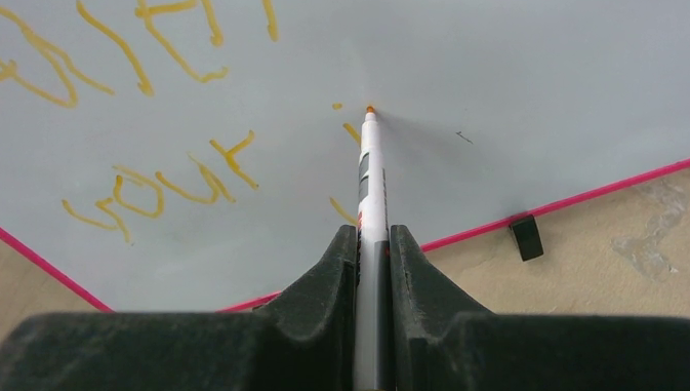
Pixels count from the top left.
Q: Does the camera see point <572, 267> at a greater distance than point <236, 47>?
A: yes
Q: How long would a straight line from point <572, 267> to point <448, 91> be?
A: 14.1 cm
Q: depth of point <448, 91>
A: 19.8 cm
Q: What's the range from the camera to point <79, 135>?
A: 20.5 cm
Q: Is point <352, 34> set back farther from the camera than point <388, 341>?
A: yes
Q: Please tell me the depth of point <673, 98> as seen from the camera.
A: 20.5 cm
